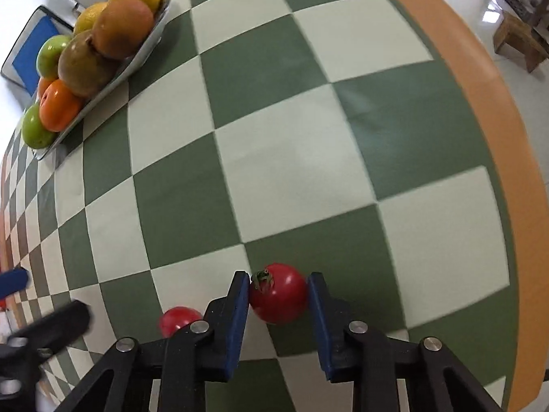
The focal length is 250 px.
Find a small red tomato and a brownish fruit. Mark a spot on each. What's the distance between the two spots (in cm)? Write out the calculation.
Small red tomato: pixel (278, 290), depth: about 11.6 cm
Brownish fruit: pixel (122, 26), depth: about 12.0 cm
Gap across the image: about 21.2 cm
Depth gap = 12.0 - 11.6 = 0.4 cm
Straight-line distance = sqrt(gap across the image^2 + depth gap^2) = sqrt(21.2^2 + 0.4^2) = 21.2 cm
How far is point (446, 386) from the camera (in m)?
0.049
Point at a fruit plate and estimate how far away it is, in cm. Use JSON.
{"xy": [131, 64], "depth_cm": 15.3}
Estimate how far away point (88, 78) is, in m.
0.147
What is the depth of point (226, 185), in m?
0.150
